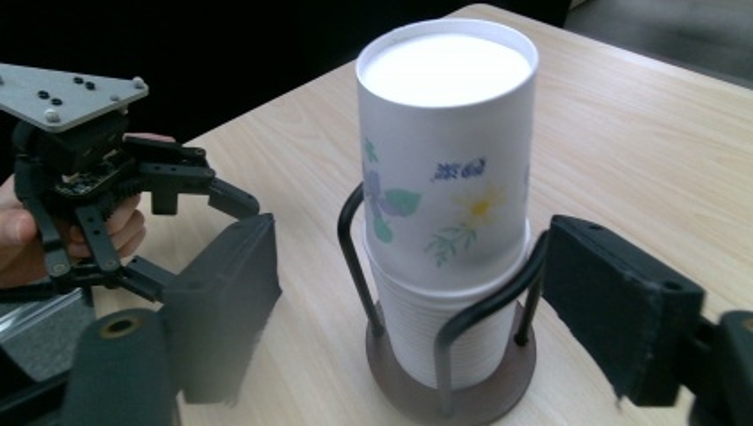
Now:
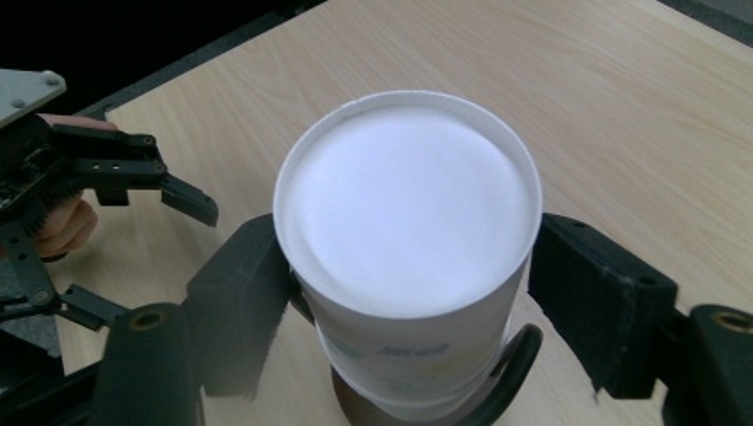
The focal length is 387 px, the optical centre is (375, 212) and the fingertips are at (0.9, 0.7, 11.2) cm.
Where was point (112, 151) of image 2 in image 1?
[170, 160]
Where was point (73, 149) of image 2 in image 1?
[140, 156]
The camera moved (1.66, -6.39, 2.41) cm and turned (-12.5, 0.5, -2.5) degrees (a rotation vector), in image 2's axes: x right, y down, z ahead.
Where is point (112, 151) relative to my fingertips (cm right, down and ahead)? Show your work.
In image 1: (170, 160)
Lens distortion: small
Without the rotation = (170, 160) rotated by (12.5, -0.5, 2.5) degrees = (158, 60)
Parallax in y = 60 - 151 = -91 px
Pixels from centre = 60 - 212 = -152 px
Depth = (focal length * move down - pixels from centre * move ahead) / parallax = (387 * (-6.39) - (-152) * 2.41) / (-91) = (-2472.93 - (-366.32)) / (-91) = -2106.61 / (-91) = 23.1 cm
Right of the camera: about -15.9 cm
Down from the camera: about -3.7 cm
From the fingertips = (right, down, depth) - fingertips = (-15.9, -3.7, 23.1) - (0.9, 0.7, 11.2) = (-16.8, -4.4, 11.9) cm
Would the fingertips close on that exact spot? no
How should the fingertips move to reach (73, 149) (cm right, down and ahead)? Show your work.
In image 1: (140, 156)
Lens distortion: small
Without the rotation = (140, 156) rotated by (12.5, -0.5, 2.5) degrees = (125, 54)
Parallax in y = 54 - 149 = -95 px
Pixels from centre = 54 - 212 = -158 px
Depth = (focal length * move down - pixels from centre * move ahead) / parallax = (387 * (-6.39) - (-158) * 2.41) / (-95) = (-2472.93 - (-380.78)) / (-95) = -2092.15 / (-95) = 22.0 cm
Right of the camera: about -17.4 cm
Down from the camera: about -3.6 cm
From the fingertips = (right, down, depth) - fingertips = (-17.4, -3.6, 22.0) - (0.9, 0.7, 11.2) = (-18.3, -4.3, 10.8) cm
Would the fingertips close on that exact spot? no
